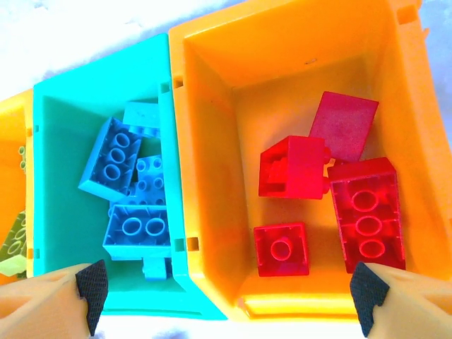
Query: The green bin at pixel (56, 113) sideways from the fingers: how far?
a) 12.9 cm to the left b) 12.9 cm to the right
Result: a) 12.9 cm to the left
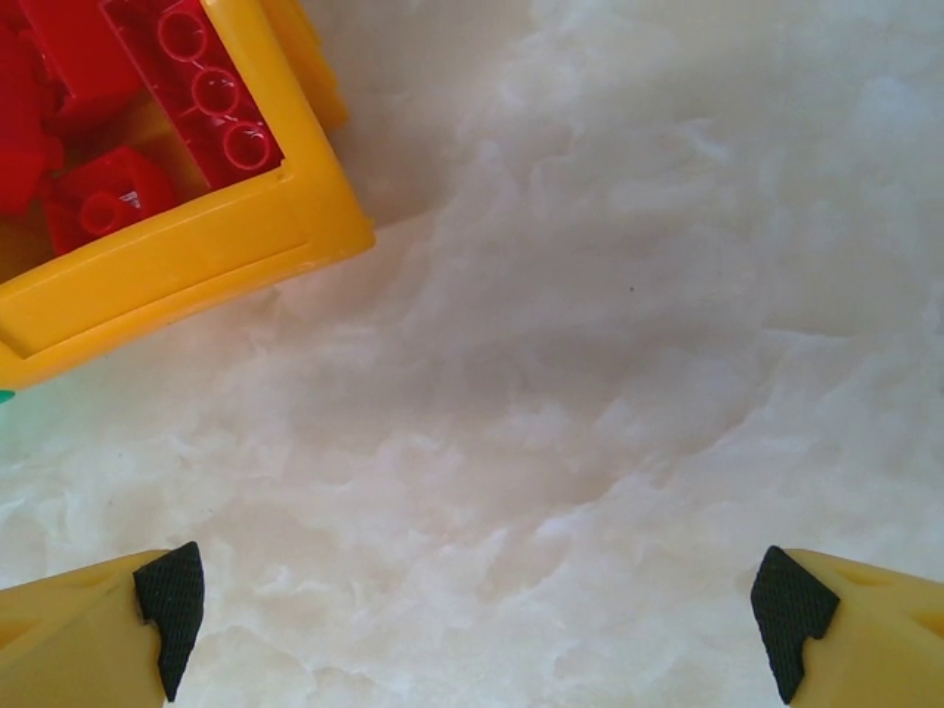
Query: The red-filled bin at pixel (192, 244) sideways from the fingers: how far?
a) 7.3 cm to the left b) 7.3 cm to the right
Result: a) 7.3 cm to the left
